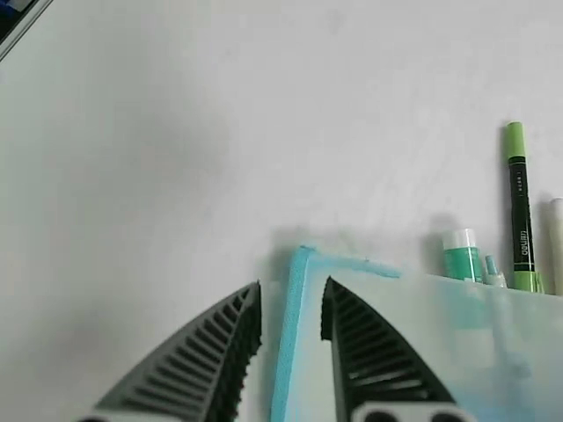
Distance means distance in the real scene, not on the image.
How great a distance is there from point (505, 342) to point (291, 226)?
146 millimetres

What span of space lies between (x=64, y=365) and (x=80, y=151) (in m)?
0.136

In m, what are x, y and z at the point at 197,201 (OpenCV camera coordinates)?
(-0.049, -0.003, 0.257)

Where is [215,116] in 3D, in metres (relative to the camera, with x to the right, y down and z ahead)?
(-0.038, -0.059, 0.261)

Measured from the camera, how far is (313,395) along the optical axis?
0.242m

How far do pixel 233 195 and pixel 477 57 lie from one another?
181 millimetres

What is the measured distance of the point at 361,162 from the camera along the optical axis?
0.847ft

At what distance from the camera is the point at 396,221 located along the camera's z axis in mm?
257

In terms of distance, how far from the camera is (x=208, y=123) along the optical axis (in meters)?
0.260

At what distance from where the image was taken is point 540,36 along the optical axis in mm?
255

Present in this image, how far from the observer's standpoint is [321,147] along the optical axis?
0.847 feet

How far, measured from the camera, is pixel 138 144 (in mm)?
258

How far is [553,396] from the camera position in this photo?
23.4 cm

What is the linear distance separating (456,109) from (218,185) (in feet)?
0.527
